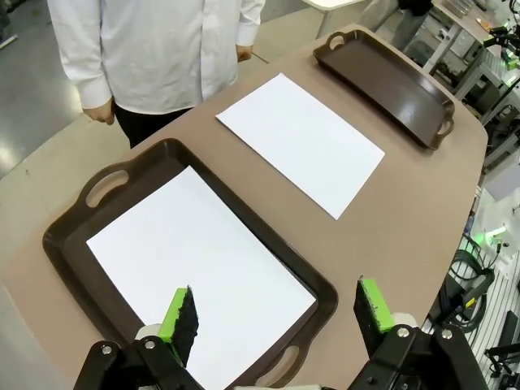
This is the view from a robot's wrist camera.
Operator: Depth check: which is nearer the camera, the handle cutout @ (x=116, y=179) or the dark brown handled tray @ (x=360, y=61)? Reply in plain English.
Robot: For the handle cutout @ (x=116, y=179) versus the dark brown handled tray @ (x=360, y=61), closer to the camera is the handle cutout.
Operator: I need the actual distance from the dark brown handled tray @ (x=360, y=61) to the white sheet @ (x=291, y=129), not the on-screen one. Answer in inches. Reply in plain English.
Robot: In the real scene, the dark brown handled tray @ (x=360, y=61) and the white sheet @ (x=291, y=129) are separated by 14.4 in, point to point.
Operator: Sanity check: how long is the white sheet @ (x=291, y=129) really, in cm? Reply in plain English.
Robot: The longest visible dimension of the white sheet @ (x=291, y=129) is 29.5 cm.
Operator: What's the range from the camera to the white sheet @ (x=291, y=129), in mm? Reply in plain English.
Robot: The depth of the white sheet @ (x=291, y=129) is 570 mm.
